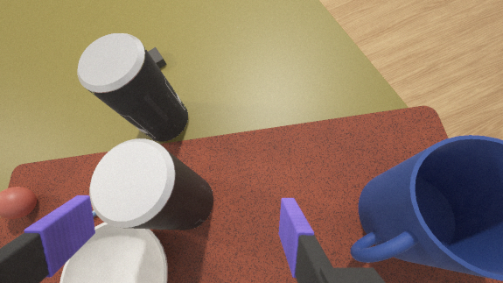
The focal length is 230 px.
need to line up on the can at [149, 189], how much each way
Give it in centimeters.
Answer: left: 3 cm, up: 0 cm
How far should the hand move laterally to line up with the ball at [14, 202] (centimeters)?
Answer: left: 24 cm
How far to the side of the end effector does the block at [157, 57] lie (centimeters)?
Answer: left: 9 cm
To line the hand up with the can at [132, 86], how far left or right, and how far up or down (centimeters)?
Answer: left: 6 cm, up: 7 cm
